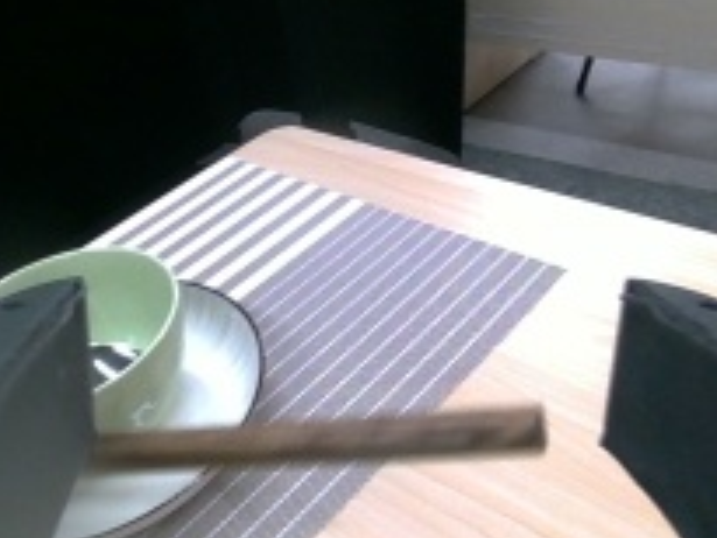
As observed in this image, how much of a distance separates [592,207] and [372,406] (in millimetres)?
209

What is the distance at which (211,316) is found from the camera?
16.43 inches

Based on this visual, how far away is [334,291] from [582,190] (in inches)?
51.88

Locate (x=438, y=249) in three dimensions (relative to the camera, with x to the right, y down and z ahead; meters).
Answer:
(0.048, -0.012, 0.481)

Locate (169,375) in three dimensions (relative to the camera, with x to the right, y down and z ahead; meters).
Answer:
(-0.088, 0.050, 0.346)

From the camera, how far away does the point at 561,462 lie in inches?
13.45

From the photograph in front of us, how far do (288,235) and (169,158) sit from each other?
4.086 feet

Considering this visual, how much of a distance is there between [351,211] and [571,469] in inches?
9.81

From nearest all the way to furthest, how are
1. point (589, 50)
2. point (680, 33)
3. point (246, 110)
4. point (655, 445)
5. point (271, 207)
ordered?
point (655, 445), point (271, 207), point (680, 33), point (589, 50), point (246, 110)

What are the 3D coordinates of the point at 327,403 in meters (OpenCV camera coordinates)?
(-0.017, 0.069, 0.388)

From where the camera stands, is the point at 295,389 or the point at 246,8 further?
the point at 246,8

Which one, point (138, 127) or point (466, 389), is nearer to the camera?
point (466, 389)

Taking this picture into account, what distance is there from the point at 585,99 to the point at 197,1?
1010 mm

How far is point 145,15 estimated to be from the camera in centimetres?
151.1

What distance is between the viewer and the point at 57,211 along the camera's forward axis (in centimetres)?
147.7

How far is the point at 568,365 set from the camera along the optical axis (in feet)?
1.273

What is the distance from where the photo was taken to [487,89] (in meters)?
2.108

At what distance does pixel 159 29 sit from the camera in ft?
5.080

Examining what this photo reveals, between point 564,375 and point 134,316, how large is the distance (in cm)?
22.2

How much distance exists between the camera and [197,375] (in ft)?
1.332

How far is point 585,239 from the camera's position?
46.9 cm

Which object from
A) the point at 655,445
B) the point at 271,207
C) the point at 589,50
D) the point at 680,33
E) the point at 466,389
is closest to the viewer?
the point at 655,445

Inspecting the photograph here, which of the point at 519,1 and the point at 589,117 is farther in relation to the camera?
the point at 589,117
